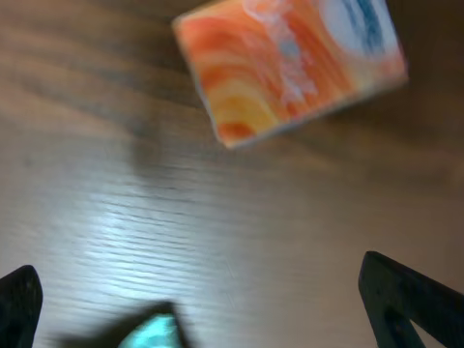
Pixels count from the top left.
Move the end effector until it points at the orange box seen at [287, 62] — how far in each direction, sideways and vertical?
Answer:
34 millimeters right / 60 millimeters up.
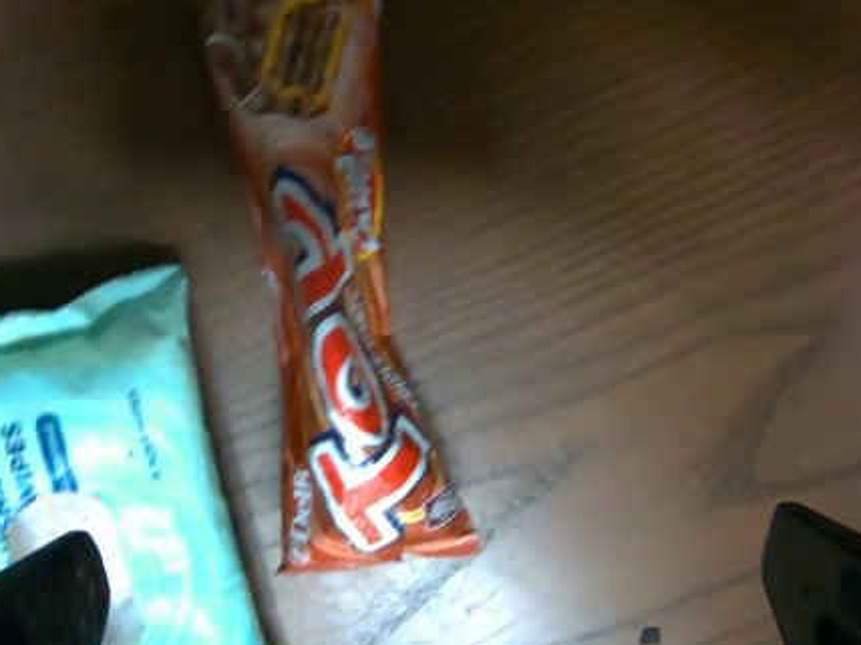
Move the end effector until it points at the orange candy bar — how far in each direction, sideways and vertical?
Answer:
14 millimeters left / 2 millimeters up.
